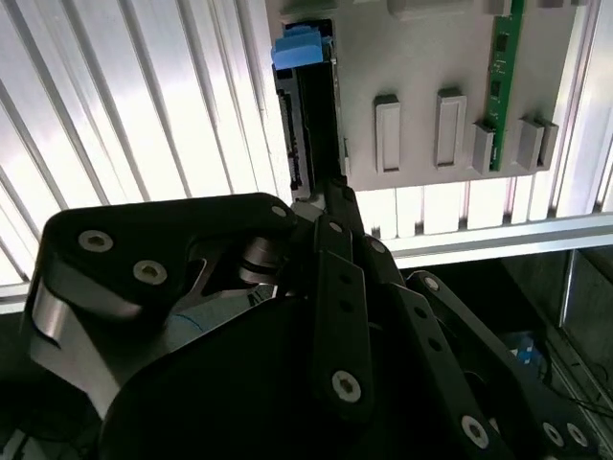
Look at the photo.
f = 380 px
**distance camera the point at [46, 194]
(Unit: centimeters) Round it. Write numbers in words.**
Thirty-four centimetres.

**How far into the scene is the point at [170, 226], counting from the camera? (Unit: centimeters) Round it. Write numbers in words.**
Nine centimetres.

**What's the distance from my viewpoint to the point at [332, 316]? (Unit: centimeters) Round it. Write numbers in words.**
Eight centimetres.

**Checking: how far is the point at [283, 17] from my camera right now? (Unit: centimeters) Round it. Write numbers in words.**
Twenty-three centimetres.

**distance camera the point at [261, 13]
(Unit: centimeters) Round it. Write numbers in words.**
Twenty-six centimetres.

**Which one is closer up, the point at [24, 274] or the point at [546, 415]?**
The point at [546, 415].

